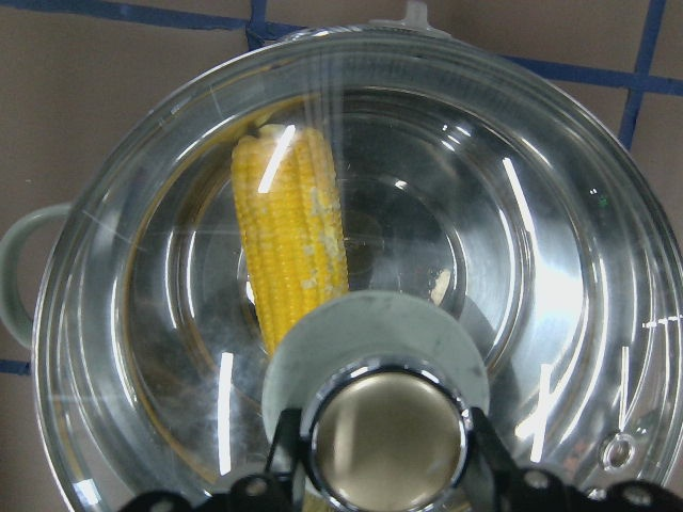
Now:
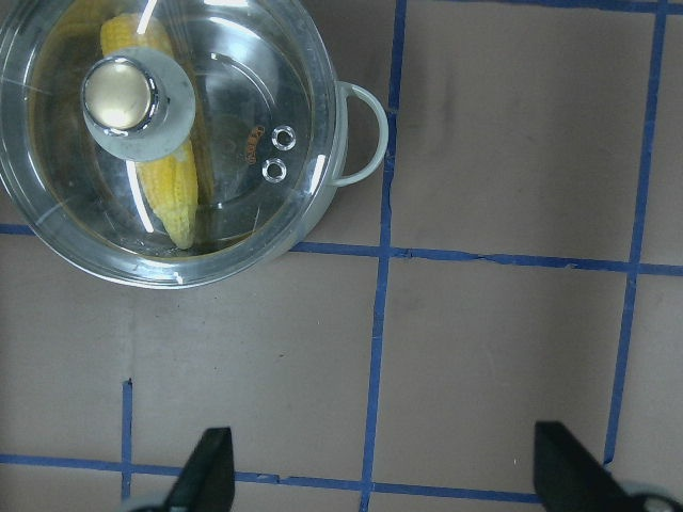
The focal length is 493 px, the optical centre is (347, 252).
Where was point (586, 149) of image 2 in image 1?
out of view
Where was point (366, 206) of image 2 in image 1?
hidden
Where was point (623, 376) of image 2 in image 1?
out of view
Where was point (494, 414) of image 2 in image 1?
out of view
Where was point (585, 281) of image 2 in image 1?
out of view
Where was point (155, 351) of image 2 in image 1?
out of view
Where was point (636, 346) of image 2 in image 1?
out of view
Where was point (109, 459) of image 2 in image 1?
out of view
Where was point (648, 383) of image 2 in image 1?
out of view
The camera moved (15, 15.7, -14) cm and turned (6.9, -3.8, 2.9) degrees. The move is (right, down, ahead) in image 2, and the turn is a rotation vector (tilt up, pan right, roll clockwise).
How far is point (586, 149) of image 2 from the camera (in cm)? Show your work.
Match in image 1: out of view, so can't triangulate
Estimated depth ≈ 45.8 cm
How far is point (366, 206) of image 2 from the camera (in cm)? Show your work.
Match in image 1: hidden, so can't triangulate
Estimated depth ≈ 46.9 cm
